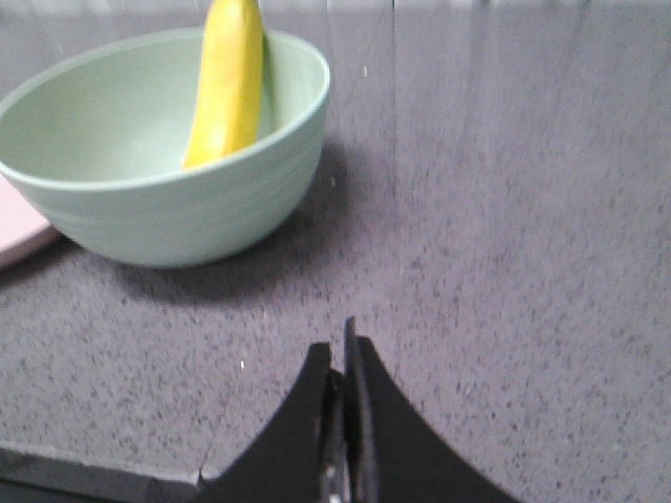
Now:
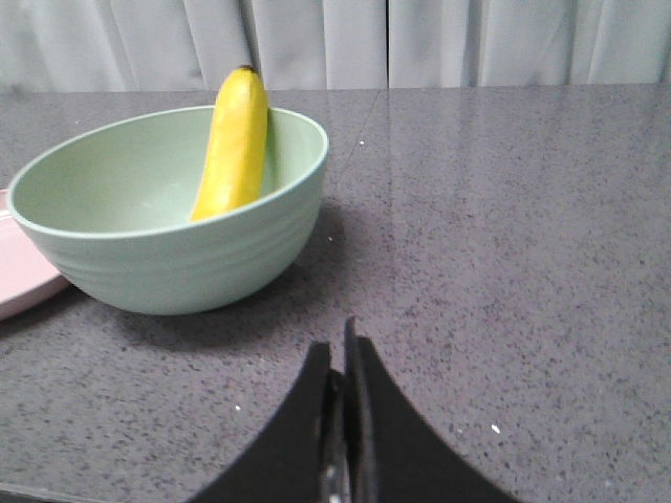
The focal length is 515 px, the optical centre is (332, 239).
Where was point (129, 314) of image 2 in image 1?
[126, 266]
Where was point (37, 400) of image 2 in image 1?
[39, 356]
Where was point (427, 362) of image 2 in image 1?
[434, 317]
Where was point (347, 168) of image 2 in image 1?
[350, 100]
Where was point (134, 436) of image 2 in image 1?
[139, 394]
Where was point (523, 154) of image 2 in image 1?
[539, 84]
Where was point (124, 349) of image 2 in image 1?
[124, 301]
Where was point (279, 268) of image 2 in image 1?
[281, 219]
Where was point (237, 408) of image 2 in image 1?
[242, 365]
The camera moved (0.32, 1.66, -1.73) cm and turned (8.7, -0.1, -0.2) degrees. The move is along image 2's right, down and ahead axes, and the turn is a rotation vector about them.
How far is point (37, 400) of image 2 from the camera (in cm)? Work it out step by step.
In image 1: (39, 356)
Lens distortion: small
Corrected for the turn = (39, 356) rotated by (-8.7, 0.1, 0.2) degrees = (26, 441)
Disparity in y = 441 - 400 = 41 px
Pixels from centre = 441 - 239 = 202 px
Depth = (focal length × move down - pixels from centre × move ahead) / disparity = (515 × 1.66 - 202 × (-1.73)) / 41 = (854.9 - (-349.46)) / 41 = 1204.36 / 41 = 29.4 cm
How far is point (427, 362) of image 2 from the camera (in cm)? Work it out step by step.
In image 1: (434, 317)
Lens distortion: small
Corrected for the turn = (434, 317) rotated by (-8.7, 0.1, 0.2) degrees = (438, 400)
Disparity in y = 400 - 362 = 38 px
Pixels from centre = 400 - 239 = 161 px
Depth = (focal length × move down - pixels from centre × move ahead) / disparity = (515 × 1.66 - 161 × (-1.73)) / 38 = (854.9 - (-278.53)) / 38 = 1133.43 / 38 = 29.8 cm
